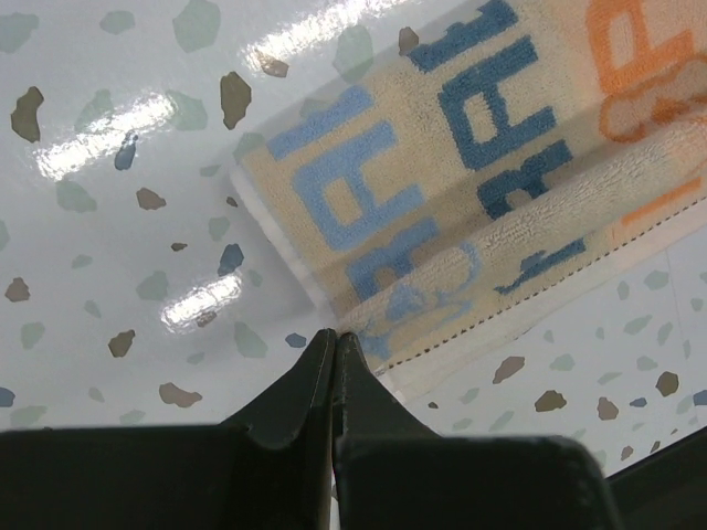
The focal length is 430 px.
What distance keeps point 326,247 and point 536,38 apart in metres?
0.114

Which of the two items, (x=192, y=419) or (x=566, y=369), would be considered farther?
(x=566, y=369)

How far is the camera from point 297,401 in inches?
3.37

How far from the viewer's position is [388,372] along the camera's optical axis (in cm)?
20.4

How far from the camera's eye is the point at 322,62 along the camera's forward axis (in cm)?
16.7

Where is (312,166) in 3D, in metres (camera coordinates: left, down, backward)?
(0.019, -0.039, -0.165)

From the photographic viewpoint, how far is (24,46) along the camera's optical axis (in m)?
0.149

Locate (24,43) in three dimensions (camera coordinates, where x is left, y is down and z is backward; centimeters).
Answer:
(11.7, -7.8, -14.8)

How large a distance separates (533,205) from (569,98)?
4.6cm

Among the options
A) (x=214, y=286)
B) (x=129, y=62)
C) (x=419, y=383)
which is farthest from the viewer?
(x=419, y=383)

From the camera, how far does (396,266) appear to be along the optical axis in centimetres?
17.9

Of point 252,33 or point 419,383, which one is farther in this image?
point 419,383

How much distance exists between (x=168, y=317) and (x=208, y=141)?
7.8 cm

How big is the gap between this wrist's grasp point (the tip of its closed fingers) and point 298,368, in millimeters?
43

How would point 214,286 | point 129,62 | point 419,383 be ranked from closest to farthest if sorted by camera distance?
point 129,62, point 214,286, point 419,383

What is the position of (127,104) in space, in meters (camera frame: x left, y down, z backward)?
(0.087, -0.062, -0.160)

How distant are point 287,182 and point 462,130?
0.071 meters

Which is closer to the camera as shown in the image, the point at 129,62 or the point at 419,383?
the point at 129,62

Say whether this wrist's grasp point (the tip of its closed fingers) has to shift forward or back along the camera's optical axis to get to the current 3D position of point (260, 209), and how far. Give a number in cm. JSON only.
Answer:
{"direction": "forward", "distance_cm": 2.0}

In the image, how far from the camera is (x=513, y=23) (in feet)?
0.528

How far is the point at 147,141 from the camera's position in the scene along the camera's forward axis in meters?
0.165

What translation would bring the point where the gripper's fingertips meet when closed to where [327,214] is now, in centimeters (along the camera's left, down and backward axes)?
(0.5, -4.6, -2.2)

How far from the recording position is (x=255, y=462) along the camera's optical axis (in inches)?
1.66

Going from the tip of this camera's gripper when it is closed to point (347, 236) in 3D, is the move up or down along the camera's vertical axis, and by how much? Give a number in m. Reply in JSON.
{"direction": "up", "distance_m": 0.037}

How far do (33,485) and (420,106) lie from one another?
161mm

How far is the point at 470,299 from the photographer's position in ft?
0.613

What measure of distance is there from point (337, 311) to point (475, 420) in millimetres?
114
